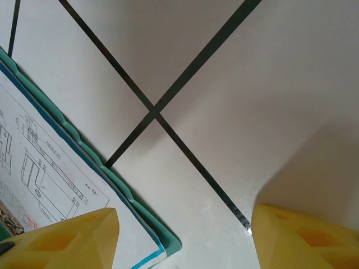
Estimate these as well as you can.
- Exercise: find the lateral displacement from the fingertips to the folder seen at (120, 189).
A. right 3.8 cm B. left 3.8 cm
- B. left 3.8 cm
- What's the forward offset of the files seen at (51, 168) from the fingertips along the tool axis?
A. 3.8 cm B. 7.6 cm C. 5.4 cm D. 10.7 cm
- B. 7.6 cm
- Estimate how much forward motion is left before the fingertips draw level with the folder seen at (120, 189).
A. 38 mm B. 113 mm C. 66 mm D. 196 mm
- A. 38 mm
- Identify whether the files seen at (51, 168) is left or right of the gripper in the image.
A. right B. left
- B. left
